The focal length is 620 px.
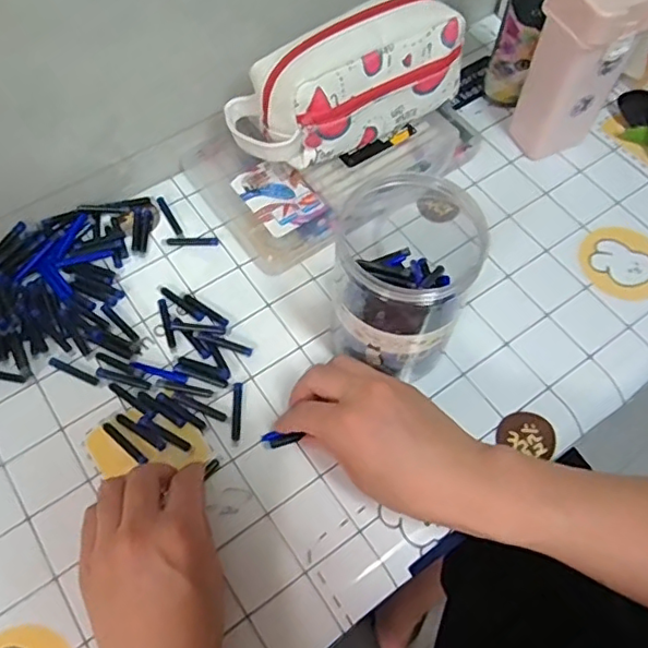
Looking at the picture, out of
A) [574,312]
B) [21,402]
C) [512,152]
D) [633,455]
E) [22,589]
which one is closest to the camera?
[22,589]

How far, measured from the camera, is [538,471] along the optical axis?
40.3 centimetres

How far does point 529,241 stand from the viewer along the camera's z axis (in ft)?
1.93

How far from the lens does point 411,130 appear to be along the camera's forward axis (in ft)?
1.91

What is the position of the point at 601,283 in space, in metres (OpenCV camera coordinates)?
(0.252, -0.038, 0.569)

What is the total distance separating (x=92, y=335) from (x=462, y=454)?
0.32 meters

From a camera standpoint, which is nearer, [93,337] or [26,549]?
[26,549]

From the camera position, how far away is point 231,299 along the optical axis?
54.5 cm

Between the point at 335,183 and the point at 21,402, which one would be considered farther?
the point at 335,183

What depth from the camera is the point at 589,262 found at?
22.84 inches

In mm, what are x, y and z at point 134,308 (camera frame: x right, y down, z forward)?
(-165, -14, 537)

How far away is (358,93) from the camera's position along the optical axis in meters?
0.51

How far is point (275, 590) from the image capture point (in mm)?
441

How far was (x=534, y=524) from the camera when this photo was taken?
389 millimetres

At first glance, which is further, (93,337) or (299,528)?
(93,337)

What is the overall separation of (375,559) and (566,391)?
0.685 ft

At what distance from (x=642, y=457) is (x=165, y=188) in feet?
6.33

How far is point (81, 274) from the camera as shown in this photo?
1.799 feet

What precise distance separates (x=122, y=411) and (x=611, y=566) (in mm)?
362

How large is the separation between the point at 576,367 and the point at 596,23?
276mm

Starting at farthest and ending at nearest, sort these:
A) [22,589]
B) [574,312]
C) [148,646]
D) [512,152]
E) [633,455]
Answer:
[633,455] → [512,152] → [574,312] → [22,589] → [148,646]

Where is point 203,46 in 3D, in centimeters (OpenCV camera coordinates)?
(-10.6, -24.4, 53.6)

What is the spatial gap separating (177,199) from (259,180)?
85mm
